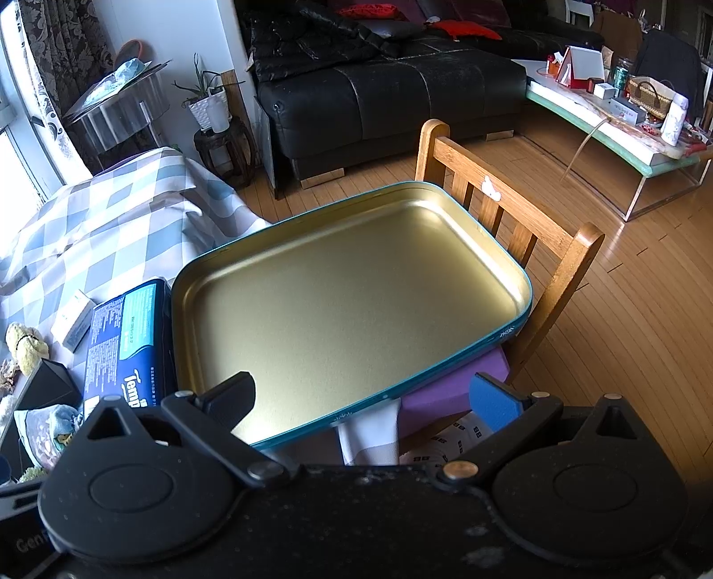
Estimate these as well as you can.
How far is the point at (445, 387) away from the point at (624, 128), in mm?
Answer: 1048
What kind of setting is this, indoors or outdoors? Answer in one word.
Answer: Indoors
Judging from the image, how far is the point at (538, 221) from the black sofa at (379, 89), in mm?
Answer: 827
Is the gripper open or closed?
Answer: It is open.
What is the depth value of the black sofa at (379, 89), in mm?
Answer: 858
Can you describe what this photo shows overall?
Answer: A gripper is held over an empty gold-coloured tray with a blue rim, with a blue package and other small items to its left on a checked cloth. Behind it are a wooden chair, a black sofa with red cushions, and a low table covered with various things. The room has a wooden floor and a bright window on the left.
